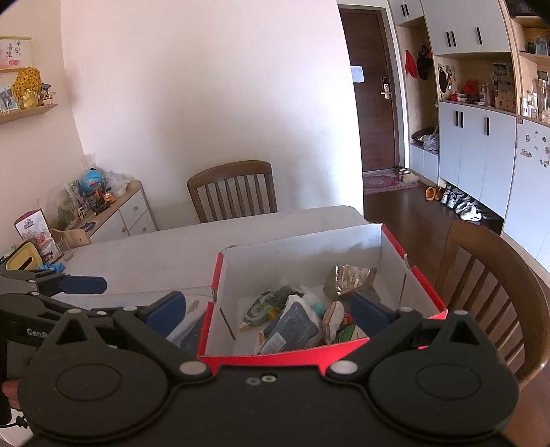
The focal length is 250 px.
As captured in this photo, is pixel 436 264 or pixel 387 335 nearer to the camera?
pixel 387 335

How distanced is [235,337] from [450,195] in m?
2.440

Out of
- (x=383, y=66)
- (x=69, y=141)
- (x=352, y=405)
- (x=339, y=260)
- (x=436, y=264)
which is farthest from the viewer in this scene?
(x=383, y=66)

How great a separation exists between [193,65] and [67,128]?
32.71 inches

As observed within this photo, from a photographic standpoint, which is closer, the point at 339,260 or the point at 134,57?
the point at 339,260

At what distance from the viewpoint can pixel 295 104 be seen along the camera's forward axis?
119.4 cm

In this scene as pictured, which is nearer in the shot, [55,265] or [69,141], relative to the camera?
[55,265]

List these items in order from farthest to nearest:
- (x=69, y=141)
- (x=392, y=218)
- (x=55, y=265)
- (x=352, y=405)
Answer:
(x=392, y=218) > (x=69, y=141) > (x=55, y=265) > (x=352, y=405)

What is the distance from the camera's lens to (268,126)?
49.22 inches

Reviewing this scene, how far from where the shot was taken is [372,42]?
215.6 centimetres

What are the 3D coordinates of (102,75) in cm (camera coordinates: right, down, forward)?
(-94.2, -90.1, 101.2)

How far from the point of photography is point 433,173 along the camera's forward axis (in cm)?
226.0

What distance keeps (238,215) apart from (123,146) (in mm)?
796

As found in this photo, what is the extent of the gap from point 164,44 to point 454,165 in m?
2.466

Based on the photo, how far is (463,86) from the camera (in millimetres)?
1638

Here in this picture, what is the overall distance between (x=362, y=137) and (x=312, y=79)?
6.195 ft

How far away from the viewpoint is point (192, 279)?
54.3 cm

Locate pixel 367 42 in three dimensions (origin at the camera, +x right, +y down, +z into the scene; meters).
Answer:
(1.142, -2.205, 2.165)

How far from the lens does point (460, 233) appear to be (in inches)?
19.77

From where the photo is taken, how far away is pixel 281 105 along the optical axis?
1.194 meters

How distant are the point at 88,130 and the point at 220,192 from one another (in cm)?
93.5

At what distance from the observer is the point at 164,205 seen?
1.438 m

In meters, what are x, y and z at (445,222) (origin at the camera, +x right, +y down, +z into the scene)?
(1.519, -0.108, 1.818)
